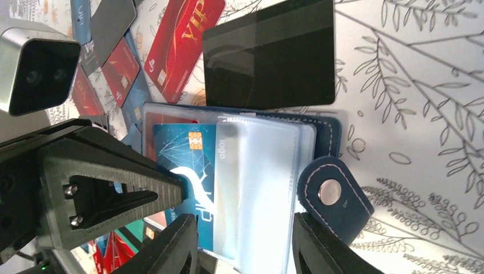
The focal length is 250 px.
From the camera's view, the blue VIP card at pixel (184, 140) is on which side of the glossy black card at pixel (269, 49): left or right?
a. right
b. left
b
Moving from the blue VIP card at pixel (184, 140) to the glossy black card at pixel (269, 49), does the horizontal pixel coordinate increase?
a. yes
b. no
a
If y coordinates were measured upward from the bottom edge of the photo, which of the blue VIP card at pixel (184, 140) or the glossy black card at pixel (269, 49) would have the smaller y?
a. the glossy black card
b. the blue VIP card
b
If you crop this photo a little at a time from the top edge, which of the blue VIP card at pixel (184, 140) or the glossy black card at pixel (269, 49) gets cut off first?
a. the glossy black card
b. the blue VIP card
a
